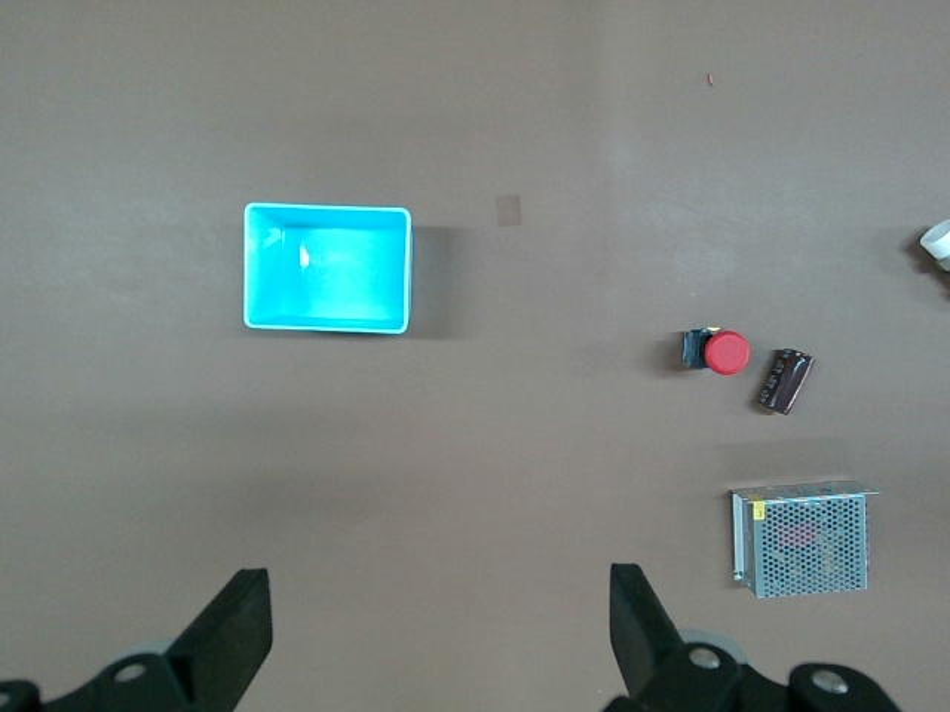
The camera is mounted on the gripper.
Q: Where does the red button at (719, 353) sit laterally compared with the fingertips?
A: 218 millimeters to the right
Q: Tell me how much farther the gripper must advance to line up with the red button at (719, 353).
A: ~339 millimeters
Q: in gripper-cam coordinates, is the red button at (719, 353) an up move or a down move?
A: up
